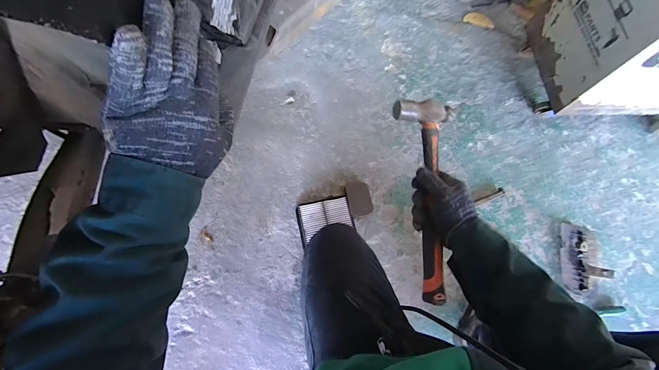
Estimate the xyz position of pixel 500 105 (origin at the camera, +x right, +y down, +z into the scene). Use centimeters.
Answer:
(60.3, -27.9, 108.2)

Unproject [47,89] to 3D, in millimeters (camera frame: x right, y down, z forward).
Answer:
(-341, -115, 371)

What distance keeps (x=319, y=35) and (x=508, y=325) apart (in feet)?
3.56

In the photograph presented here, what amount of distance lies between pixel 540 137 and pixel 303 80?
82.9 cm

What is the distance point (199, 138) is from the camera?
0.920ft

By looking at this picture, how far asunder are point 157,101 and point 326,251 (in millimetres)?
503

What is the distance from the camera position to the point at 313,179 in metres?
0.95

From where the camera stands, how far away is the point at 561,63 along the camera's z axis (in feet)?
3.10

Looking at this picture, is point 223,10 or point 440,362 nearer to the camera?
point 440,362

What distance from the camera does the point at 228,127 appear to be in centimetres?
32.7

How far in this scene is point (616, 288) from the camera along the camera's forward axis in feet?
2.98

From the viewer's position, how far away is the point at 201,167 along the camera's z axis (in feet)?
0.97

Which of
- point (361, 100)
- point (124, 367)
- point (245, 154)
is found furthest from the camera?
point (361, 100)

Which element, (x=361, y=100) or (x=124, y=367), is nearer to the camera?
(x=124, y=367)

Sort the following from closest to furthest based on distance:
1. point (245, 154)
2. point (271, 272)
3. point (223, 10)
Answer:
point (223, 10) < point (271, 272) < point (245, 154)

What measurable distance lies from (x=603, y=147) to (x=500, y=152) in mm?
370

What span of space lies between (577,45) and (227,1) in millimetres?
1003

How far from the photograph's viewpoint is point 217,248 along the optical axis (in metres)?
0.88

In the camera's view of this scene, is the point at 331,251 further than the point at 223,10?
Yes

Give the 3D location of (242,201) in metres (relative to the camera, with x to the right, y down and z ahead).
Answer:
(-0.260, 0.048, 0.919)

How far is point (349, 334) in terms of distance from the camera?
1.835ft

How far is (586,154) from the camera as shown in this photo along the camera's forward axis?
103.3 centimetres

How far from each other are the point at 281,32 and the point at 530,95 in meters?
0.91
